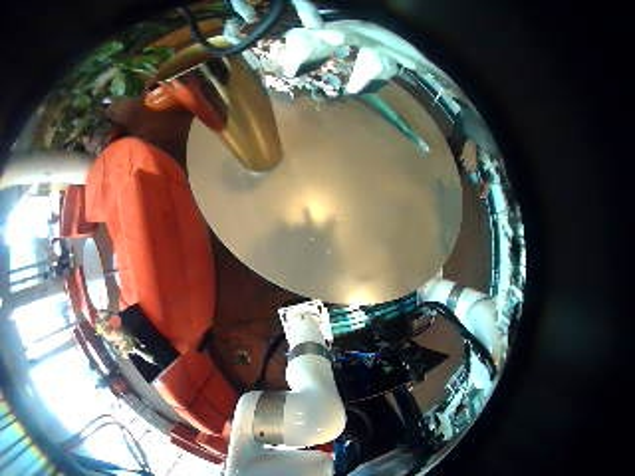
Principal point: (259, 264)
Please tell me the depth of point (225, 304) as seen from the camera. Measure in m.
1.142 m
Please tell me the depth of point (239, 213) as seen from the camera. Measure in m.
0.336 m
Please tell me the depth of point (133, 318) as seen from the camera. Measure in m.
0.591 m
Please tell me the depth of point (256, 270) as seen from the camera. Measure in m.
0.350 m
